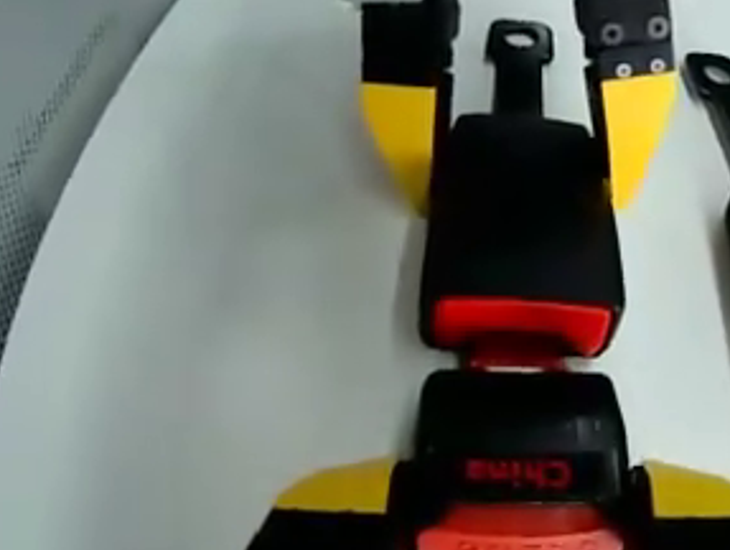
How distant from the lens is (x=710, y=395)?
0.129 metres

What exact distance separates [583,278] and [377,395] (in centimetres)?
6.4

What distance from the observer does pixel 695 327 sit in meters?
0.140

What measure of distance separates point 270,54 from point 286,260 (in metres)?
0.110

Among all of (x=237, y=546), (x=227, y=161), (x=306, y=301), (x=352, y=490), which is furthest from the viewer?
(x=227, y=161)

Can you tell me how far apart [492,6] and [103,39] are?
0.668ft

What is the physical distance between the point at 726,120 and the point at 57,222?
273mm

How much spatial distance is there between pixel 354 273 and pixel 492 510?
86mm

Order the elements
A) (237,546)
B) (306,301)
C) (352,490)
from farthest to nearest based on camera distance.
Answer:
(306,301) → (237,546) → (352,490)

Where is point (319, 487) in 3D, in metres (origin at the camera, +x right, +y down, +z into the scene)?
(-0.010, 0.040, 0.098)

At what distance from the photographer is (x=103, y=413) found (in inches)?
6.14

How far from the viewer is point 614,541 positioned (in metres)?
0.099

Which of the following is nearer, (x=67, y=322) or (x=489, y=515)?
(x=489, y=515)

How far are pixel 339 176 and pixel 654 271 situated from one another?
111 mm

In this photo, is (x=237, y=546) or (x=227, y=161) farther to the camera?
(x=227, y=161)

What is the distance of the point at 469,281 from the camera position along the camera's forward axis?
127 millimetres

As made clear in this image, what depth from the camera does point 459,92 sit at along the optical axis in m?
0.200

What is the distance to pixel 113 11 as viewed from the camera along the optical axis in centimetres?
24.6

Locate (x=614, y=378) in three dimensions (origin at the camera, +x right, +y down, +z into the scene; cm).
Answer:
(6.8, 3.0, 13.7)

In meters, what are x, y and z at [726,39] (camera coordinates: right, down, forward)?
(0.171, -0.116, 0.201)

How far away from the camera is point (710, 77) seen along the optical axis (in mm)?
180

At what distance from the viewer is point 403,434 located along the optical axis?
0.141 meters

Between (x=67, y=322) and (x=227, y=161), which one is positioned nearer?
(x=67, y=322)
